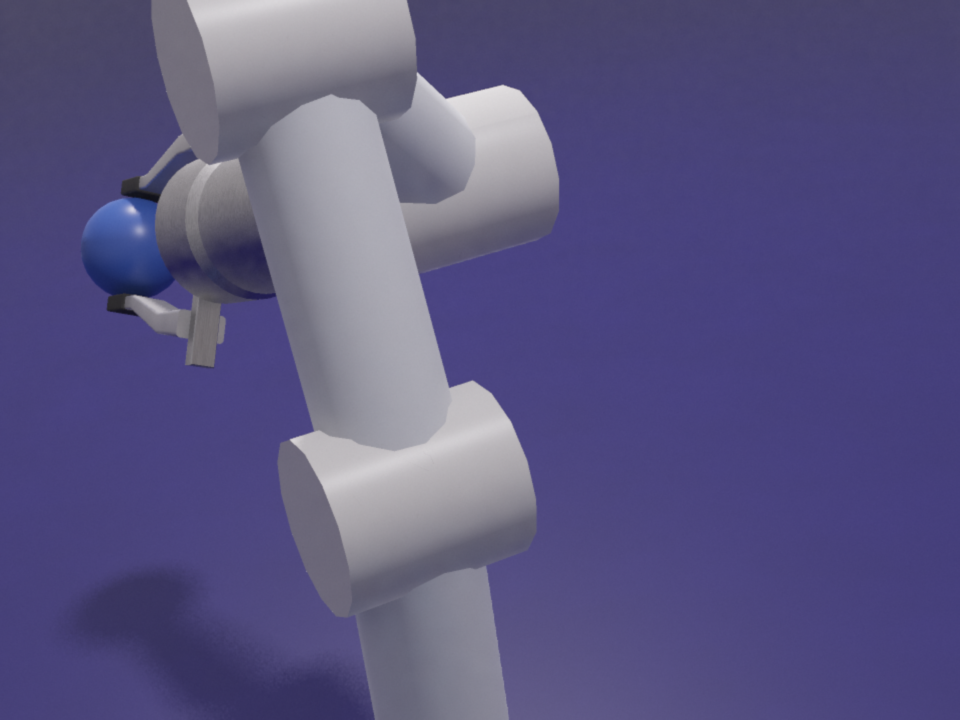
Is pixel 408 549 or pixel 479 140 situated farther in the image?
pixel 479 140

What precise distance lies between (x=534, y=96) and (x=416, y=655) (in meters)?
1.24

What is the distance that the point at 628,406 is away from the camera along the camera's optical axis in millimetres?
911

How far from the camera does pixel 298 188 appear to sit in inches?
18.24

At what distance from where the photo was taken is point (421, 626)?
0.49 meters

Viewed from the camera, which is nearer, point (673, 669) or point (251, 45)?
point (251, 45)

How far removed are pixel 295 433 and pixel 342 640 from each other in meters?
0.24

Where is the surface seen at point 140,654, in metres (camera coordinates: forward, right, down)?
(0.728, -0.160, 0.139)

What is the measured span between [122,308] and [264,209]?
311mm

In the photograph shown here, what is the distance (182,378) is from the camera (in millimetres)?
1045

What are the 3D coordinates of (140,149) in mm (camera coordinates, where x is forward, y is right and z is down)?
(1684, -371, -230)

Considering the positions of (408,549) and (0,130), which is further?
(0,130)

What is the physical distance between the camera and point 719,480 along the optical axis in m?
0.81

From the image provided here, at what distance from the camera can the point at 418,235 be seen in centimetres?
54.1

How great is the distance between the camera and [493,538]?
0.48m

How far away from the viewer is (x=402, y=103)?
1.579 feet

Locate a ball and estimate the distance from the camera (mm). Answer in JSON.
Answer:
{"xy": [125, 249], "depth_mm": 759}

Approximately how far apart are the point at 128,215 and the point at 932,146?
78.9cm
